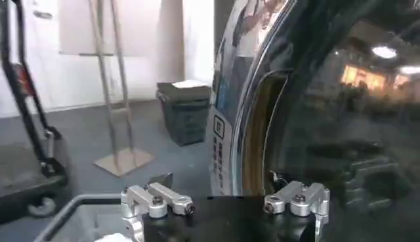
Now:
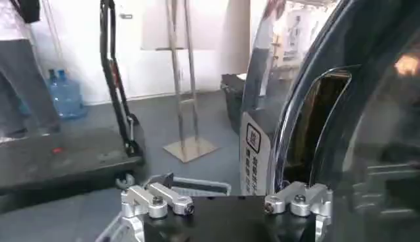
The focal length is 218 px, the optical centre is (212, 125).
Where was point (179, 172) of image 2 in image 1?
[114, 188]
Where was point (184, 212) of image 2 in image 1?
on the gripper
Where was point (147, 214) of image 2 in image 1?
on the gripper
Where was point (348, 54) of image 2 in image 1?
moved
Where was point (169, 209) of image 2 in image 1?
on the gripper
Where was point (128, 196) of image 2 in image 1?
on the gripper
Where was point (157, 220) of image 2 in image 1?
on the gripper
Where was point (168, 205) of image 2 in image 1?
on the gripper
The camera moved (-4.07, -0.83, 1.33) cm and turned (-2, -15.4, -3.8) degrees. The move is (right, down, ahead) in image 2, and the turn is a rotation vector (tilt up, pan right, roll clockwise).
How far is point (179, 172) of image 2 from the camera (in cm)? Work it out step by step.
Same point in image 1: (114, 188)
Lens distortion: small
With the camera's turn undone = (114, 188) rotated by (2, 15.4, 3.8) degrees = (175, 171)
Parallax in x = 175 - 179 = -4 px, too small to triangulate
Estimated depth ≈ 129.4 cm
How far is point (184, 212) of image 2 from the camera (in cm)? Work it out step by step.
Same point in image 1: it moves with the camera, so can't triangulate
Estimated depth ≈ 12.9 cm
